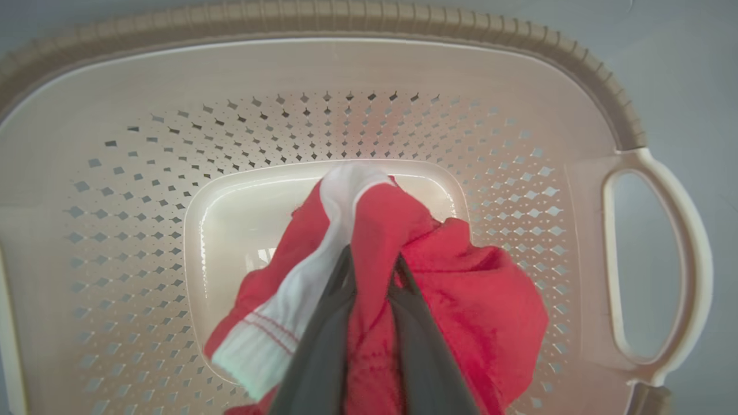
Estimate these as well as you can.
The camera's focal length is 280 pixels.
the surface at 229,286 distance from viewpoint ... 224 mm
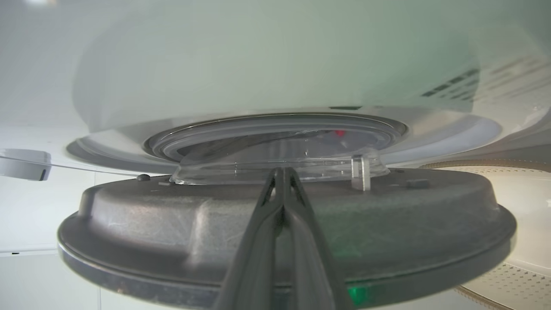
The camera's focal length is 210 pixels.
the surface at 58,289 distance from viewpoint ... 675 mm
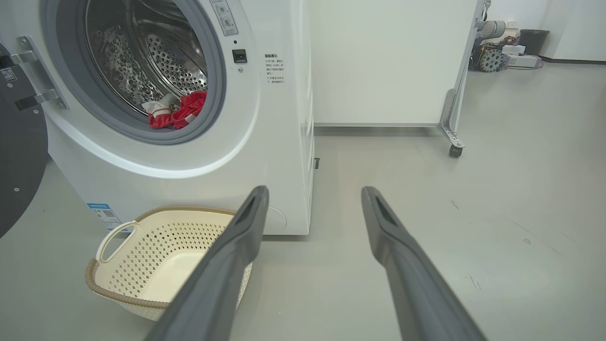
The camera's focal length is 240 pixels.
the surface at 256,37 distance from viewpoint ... 379 mm
